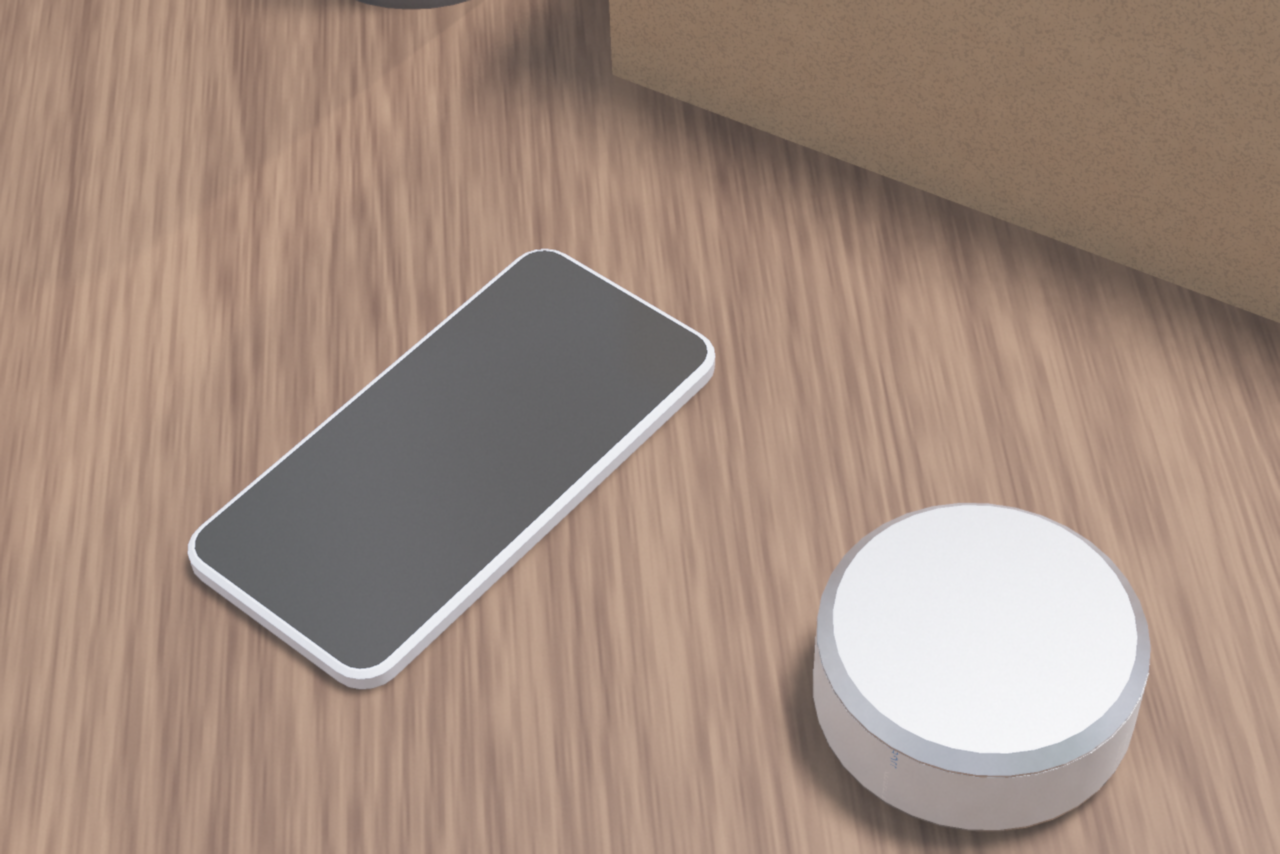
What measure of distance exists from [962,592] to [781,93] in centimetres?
21.5

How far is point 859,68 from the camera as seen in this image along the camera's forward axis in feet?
2.33

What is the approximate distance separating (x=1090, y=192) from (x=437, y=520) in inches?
8.86

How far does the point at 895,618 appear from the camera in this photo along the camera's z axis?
1.912 feet

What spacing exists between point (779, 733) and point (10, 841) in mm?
202

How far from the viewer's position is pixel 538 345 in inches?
26.87

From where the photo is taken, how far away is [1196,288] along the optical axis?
0.70 m

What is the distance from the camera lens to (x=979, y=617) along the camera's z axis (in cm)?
58.2

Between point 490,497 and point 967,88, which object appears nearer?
point 490,497

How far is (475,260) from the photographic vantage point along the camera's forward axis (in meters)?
0.72

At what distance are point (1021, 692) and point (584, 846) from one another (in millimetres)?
118

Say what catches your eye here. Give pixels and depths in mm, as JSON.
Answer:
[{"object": "can", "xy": [979, 666], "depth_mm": 573}]

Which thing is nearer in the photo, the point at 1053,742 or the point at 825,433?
the point at 1053,742

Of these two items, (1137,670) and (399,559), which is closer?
(1137,670)

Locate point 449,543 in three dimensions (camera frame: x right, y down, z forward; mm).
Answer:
(-53, 33, 635)

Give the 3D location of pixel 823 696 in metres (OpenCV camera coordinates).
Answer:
(0.047, 0.069, 0.586)

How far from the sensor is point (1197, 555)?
63.7 cm

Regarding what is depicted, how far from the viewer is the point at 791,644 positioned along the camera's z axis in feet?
2.04
